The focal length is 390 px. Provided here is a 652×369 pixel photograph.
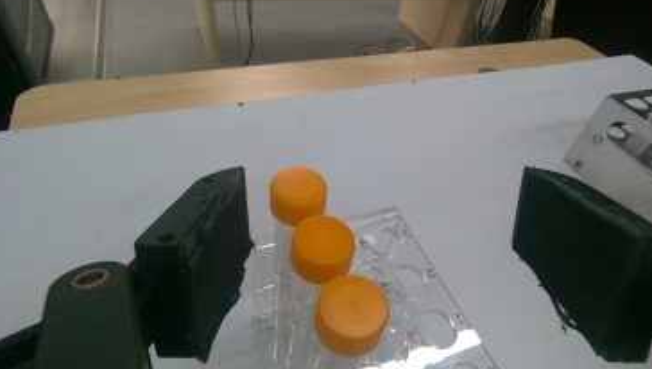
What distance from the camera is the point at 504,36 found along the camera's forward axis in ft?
4.78

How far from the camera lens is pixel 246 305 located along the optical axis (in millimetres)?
234

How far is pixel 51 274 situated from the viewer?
9.33 inches

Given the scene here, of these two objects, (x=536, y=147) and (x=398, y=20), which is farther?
(x=398, y=20)

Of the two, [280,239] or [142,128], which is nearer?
[280,239]

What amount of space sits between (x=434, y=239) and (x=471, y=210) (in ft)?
0.16

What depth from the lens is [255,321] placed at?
0.23 m

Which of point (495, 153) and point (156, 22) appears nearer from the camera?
point (495, 153)

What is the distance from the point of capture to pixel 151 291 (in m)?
0.07

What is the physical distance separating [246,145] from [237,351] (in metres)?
0.17

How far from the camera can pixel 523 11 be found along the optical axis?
1383mm

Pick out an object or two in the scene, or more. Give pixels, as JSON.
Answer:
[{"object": "clear rack", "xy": [428, 328]}]

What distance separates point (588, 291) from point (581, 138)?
32.9 centimetres

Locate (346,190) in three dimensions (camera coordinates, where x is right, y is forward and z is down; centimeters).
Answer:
(1.7, 31.0, 0.5)

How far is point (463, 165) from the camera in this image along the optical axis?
0.35m

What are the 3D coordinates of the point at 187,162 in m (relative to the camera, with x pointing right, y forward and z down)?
(-0.110, 0.315, -0.018)

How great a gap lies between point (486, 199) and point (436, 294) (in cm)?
17.4

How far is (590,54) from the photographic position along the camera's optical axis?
604 mm
